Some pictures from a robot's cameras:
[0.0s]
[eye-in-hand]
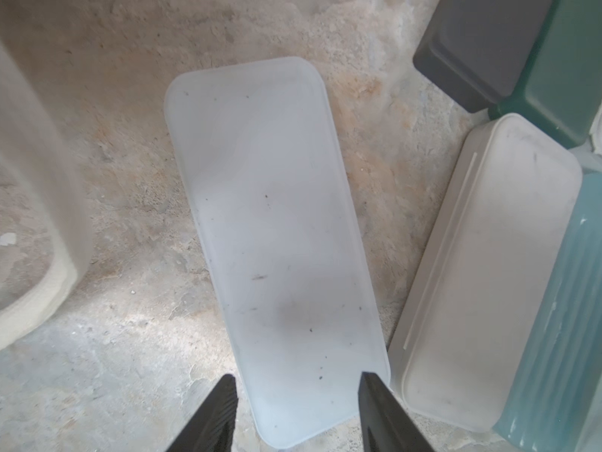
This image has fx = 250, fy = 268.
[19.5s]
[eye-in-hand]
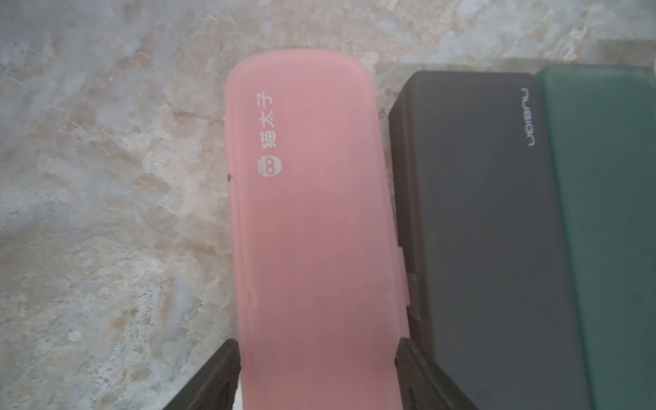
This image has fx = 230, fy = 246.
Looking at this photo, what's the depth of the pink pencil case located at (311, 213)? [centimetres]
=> 10.1cm.
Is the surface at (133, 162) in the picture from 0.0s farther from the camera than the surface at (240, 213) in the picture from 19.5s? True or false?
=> True.
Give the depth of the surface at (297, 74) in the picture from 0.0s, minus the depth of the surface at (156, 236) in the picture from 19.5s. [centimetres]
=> 4.9cm.
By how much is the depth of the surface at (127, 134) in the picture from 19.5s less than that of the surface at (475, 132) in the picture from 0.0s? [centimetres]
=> 7.5cm.
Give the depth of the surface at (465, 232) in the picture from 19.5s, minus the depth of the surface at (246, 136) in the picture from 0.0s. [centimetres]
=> -5.2cm.
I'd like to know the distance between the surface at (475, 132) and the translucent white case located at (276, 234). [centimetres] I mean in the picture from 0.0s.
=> 16.6cm.
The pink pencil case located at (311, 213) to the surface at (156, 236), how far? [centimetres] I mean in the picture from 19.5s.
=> 7.9cm.
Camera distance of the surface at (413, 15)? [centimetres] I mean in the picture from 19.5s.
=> 14.0cm.
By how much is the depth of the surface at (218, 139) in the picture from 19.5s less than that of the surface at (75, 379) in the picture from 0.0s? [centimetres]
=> 2.1cm.
